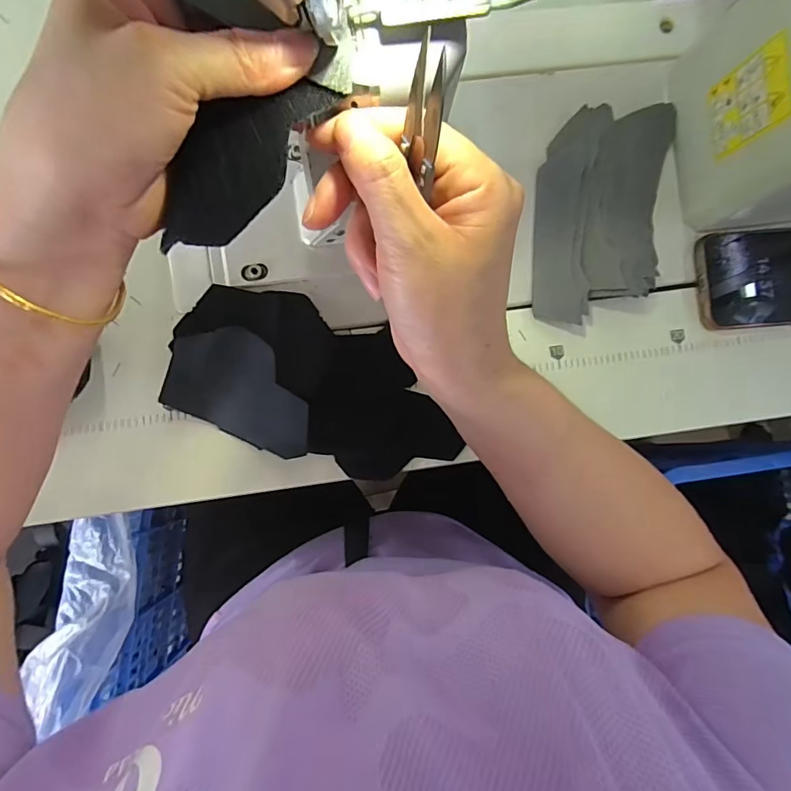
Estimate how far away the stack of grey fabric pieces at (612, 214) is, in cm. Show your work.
Edges: (607, 105), (579, 325)
Real size ≈ 17.0 cm
Size in the image = √((607 − 579)² + (325 − 105)²) = 222 px
Focal length ≈ 460 px
Depth = focal length × real size ÷ size in the image = 460 × 17.0 ÷ 222 = 35.2 cm
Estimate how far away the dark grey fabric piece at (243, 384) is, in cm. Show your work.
Edges: (171, 352), (308, 415)
Real size ≈ 11.0 cm
Size in the image = √((308 − 171)² + (415 − 352)²) = 151 px
Depth = focal length × real size ÷ size in the image = 460 × 11.0 ÷ 151 = 33.5 cm
